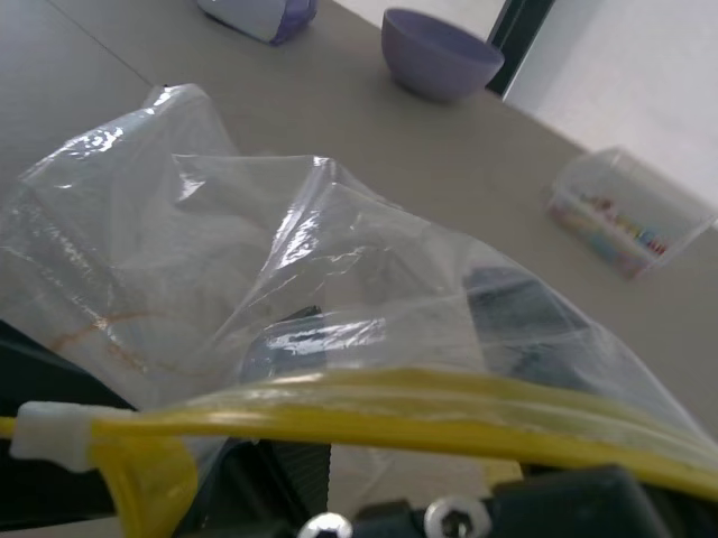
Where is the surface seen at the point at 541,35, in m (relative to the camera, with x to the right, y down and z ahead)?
(0.276, -0.347, 0.647)

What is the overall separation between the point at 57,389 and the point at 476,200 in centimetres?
32.8

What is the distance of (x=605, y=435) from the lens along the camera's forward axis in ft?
0.198

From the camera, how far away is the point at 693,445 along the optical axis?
6.2cm

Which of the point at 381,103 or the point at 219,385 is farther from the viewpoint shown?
the point at 381,103

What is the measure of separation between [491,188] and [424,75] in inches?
5.90

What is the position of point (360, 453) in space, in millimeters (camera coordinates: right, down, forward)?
(2, 58, 138)

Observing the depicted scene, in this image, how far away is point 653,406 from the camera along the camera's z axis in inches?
6.90

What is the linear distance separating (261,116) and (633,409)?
314 mm

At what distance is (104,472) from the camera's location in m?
0.056

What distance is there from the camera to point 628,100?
614 millimetres

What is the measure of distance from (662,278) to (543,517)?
0.387 m

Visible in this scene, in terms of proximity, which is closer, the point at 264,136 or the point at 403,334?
the point at 403,334

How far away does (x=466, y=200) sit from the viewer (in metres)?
0.347

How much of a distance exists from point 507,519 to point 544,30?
0.754 metres

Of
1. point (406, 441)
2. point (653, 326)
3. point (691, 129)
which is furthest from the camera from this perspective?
point (691, 129)

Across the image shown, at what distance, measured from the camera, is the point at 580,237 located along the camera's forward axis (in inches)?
14.05

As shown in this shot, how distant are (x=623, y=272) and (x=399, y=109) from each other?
0.809 ft

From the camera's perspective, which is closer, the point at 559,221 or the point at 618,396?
the point at 618,396

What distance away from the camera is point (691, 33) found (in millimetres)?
550

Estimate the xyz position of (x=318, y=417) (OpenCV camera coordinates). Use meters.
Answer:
(-0.005, 0.019, 0.057)

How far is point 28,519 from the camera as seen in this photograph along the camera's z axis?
61 millimetres

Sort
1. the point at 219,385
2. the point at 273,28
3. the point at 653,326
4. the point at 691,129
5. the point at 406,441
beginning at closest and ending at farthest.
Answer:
the point at 406,441 < the point at 219,385 < the point at 653,326 < the point at 273,28 < the point at 691,129
